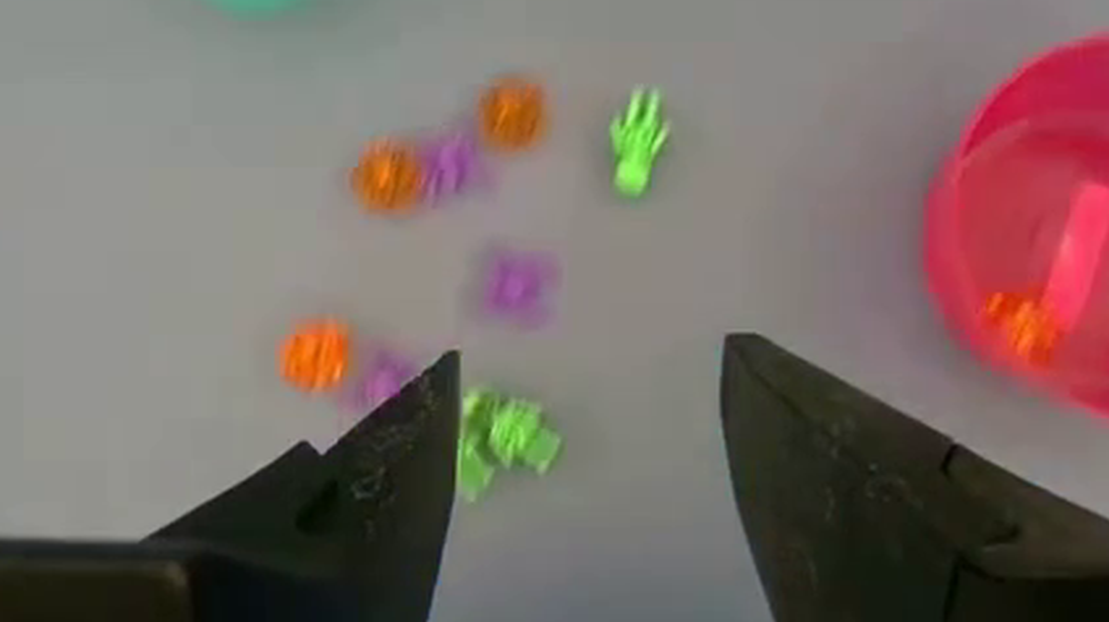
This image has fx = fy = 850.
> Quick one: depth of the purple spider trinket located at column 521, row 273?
I'd say 30 centimeters.
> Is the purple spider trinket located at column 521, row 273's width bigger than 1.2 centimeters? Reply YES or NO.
YES.
